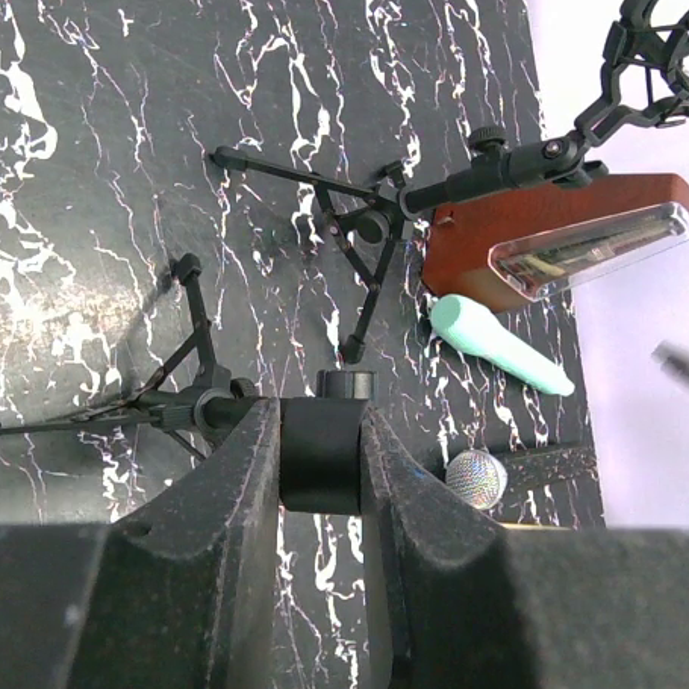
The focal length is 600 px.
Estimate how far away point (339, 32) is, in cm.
48.0
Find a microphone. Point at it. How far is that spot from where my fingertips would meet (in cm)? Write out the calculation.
Where the fingertips would meet: pixel (320, 422), depth ≈ 14.9 cm
Microphone: pixel (476, 474), depth ≈ 50.3 cm
Forward = object depth - fingertip depth = 50.3 - 14.9 = 35.4 cm
Right of the fingertips ≈ 12.8 cm
Down from the fingertips ≈ 8.7 cm
Total distance = √(forward² + right² + down²) = √(35.4² + 12.8² + 8.7²) = 38.6 cm
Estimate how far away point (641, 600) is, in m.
0.031
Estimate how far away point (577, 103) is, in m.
0.697
